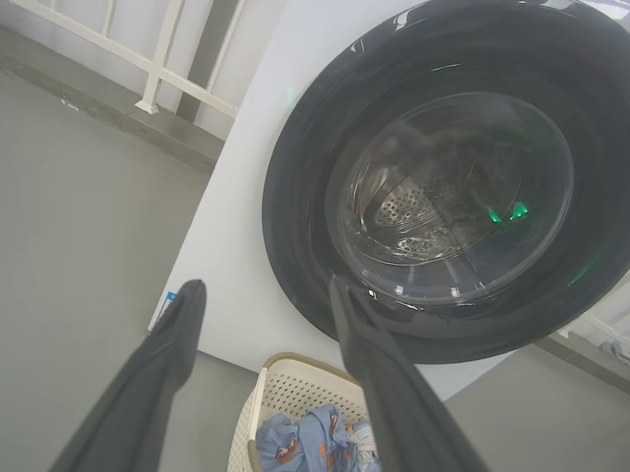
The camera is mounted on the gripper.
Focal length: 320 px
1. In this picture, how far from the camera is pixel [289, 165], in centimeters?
36.5 cm.
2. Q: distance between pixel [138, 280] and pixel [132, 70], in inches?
34.8 in.
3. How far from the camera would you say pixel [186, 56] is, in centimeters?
99.9 cm.
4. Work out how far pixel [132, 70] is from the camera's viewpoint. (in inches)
42.5 in.
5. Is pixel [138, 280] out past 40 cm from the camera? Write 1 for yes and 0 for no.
1
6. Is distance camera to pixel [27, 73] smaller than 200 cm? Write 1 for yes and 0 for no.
1
